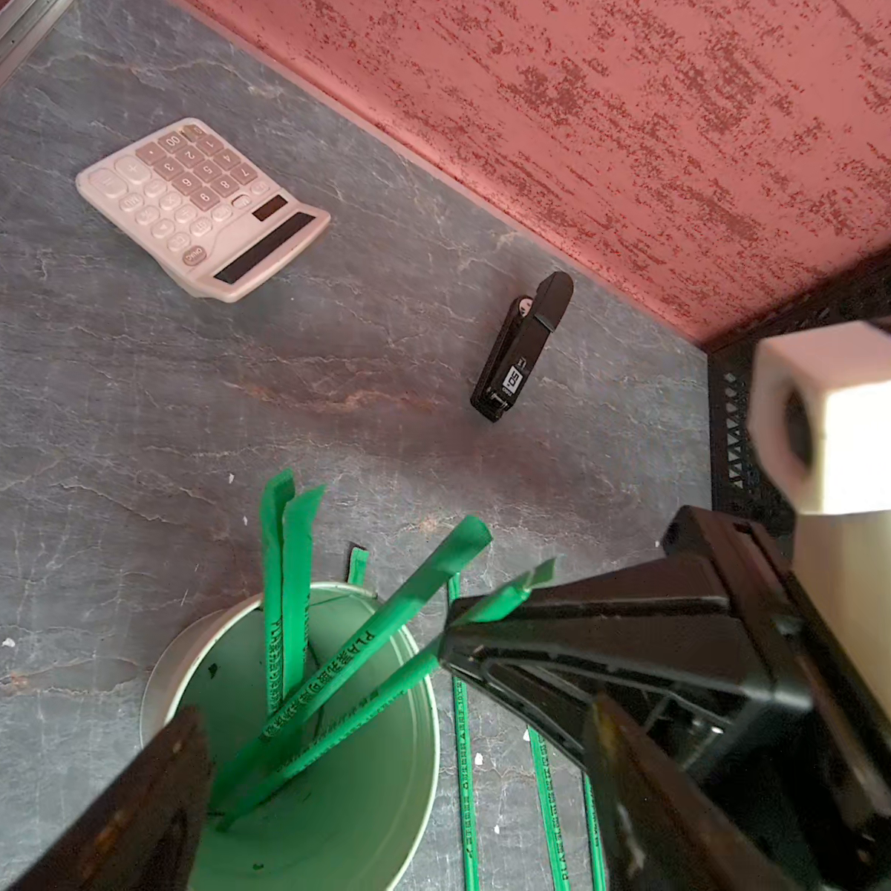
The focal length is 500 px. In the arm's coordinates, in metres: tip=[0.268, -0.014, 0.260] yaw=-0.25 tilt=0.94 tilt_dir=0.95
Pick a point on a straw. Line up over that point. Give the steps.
Straw: at (309, 694)
Going straight down, the gripper lands at: (211, 679)
Error right in the image ≈ 0.025 m
Error up in the image ≈ -0.003 m
Image right, in the arm's axes = (cos(yaw), sin(yaw)) = (cos(-0.25), sin(-0.25)) = (0.969, -0.247)
Image up, in the arm's axes = (-sin(yaw), cos(yaw)) = (0.247, 0.969)
Move = error right × image right + error up × image up = 0.025 × (0.969, -0.247) + (-0.003) × (0.247, 0.969) = (0.023, -0.009) m
New position = tip + move = (0.268, -0.014) + (0.023, -0.009) = (0.291, -0.023) m
Distance to move = √(0.023² + (-0.009)²) = 0.025 m
Lined up to begin with (within 0.02 m)? 0.025 ≥ 0.02, so no
